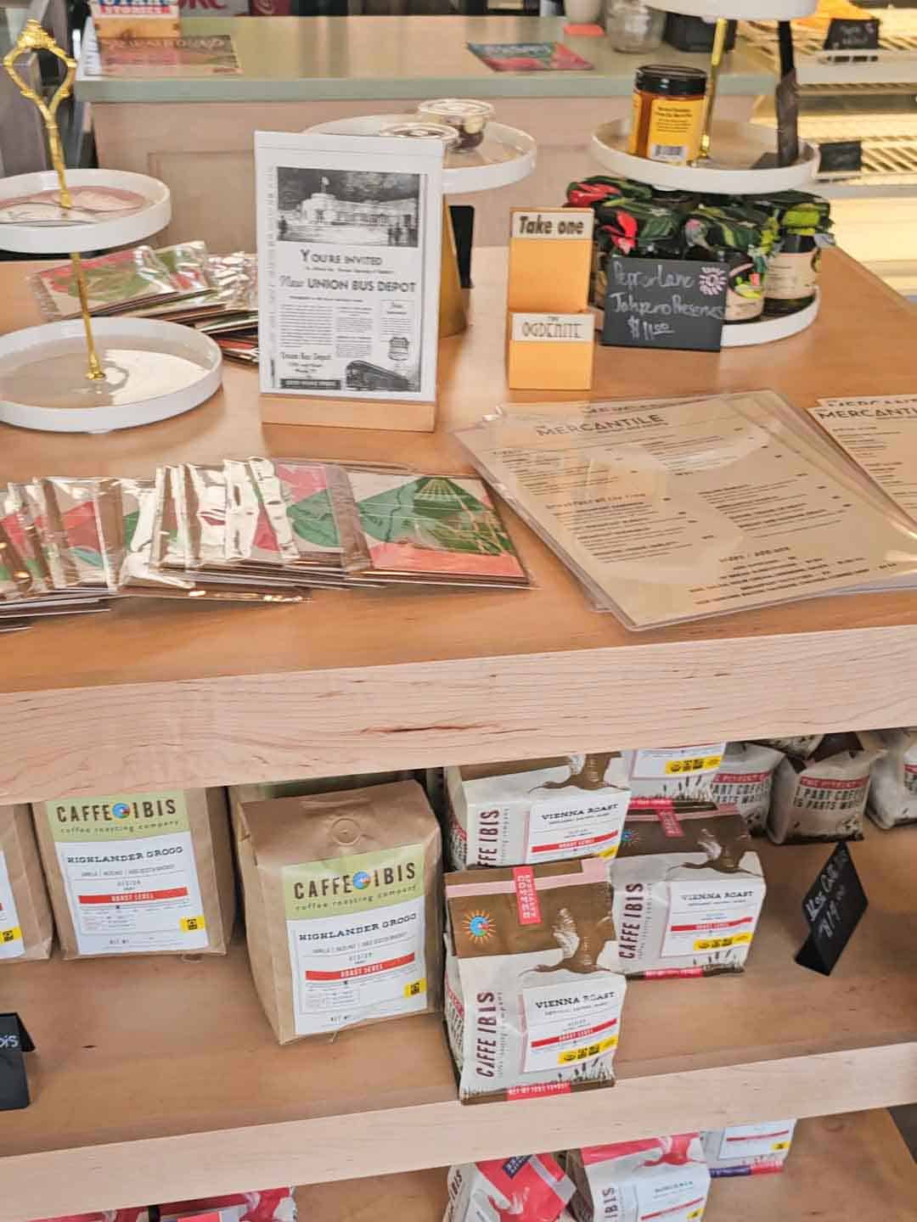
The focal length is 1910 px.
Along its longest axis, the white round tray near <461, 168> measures 0.7 ft.
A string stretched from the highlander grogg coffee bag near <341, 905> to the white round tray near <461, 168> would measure 2.2 ft.
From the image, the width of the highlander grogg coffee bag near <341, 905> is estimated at 0.5 ft.
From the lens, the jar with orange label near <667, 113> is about 5.9 ft away.
